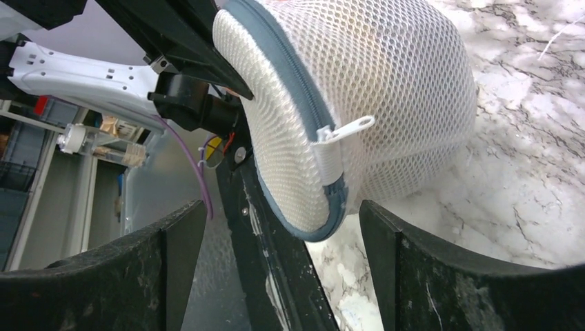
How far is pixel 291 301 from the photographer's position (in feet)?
1.16

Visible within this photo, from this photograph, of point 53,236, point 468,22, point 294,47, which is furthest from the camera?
point 53,236

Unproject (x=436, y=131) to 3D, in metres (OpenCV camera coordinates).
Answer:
(0.082, -0.021, 0.172)

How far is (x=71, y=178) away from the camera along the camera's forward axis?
219.2 centimetres

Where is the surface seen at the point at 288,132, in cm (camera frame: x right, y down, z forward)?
(-0.3, -1.7, 14.5)

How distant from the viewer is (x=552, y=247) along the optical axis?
207mm

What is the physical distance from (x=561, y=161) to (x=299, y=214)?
0.646 feet

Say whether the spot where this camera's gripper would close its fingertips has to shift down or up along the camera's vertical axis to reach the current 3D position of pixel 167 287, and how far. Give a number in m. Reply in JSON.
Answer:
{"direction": "down", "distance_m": 0.023}

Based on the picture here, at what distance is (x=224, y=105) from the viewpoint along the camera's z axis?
51.6cm

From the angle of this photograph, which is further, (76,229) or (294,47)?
(76,229)

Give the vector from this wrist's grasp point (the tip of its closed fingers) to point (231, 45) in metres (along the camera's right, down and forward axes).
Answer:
(-0.028, -0.084, 0.013)

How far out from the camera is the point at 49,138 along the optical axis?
82.45 inches

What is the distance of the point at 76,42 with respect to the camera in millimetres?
622

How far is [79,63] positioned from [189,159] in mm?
279

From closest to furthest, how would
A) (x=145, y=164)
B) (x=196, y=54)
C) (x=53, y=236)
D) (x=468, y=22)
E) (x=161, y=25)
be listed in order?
(x=161, y=25) < (x=196, y=54) < (x=468, y=22) < (x=145, y=164) < (x=53, y=236)

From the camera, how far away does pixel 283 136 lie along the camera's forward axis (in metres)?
0.15

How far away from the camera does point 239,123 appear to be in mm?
531

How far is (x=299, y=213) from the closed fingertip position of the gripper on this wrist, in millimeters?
40

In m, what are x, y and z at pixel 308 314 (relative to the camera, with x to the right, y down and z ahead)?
(0.016, 0.164, 0.332)

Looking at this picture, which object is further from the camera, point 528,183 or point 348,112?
point 528,183

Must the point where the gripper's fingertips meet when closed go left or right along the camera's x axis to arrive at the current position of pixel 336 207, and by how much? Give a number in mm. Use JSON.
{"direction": "right", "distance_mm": 29}

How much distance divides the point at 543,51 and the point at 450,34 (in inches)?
5.61

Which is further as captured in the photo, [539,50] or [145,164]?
[145,164]

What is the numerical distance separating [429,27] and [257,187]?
0.34 metres

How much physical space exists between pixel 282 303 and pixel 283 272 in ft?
0.12

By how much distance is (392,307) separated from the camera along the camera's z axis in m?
0.10

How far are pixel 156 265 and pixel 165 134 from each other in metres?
0.78
